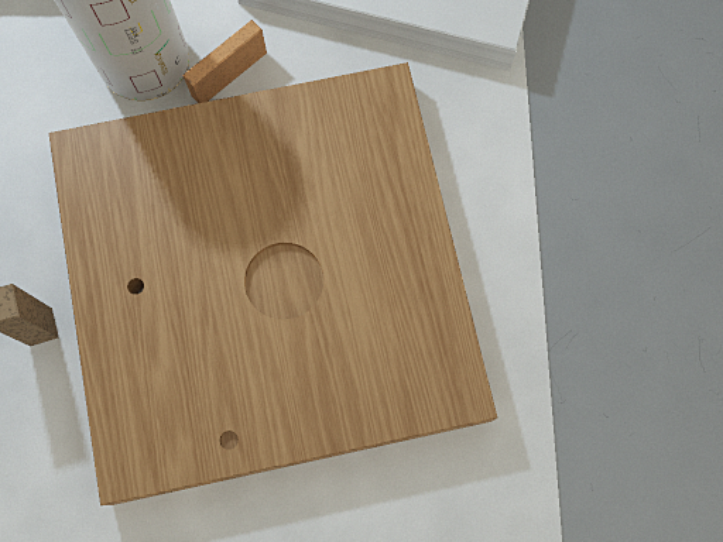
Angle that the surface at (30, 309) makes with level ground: 90°
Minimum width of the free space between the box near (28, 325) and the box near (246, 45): 5.6in
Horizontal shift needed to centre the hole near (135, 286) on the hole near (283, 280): 3.1in
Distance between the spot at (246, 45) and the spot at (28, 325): 7.6in
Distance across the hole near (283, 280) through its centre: 1.6in
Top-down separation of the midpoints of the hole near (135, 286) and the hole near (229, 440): 3.7in
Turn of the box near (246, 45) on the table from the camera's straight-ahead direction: 47°
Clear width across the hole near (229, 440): 0.4in
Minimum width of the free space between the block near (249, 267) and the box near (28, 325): 0.6in
